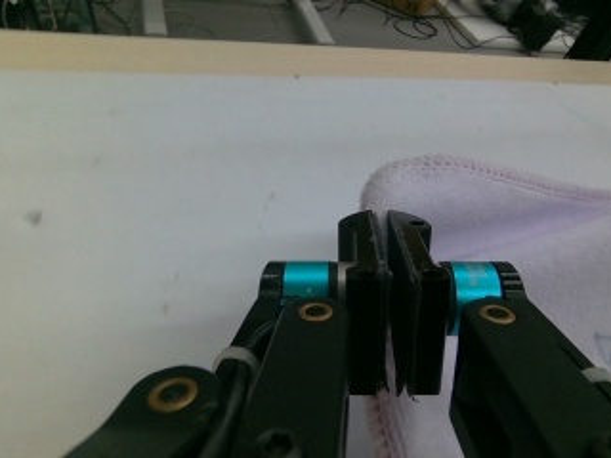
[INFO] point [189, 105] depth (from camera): 20.6 centimetres
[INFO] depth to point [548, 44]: 190.7 centimetres
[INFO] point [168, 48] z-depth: 26.0 centimetres
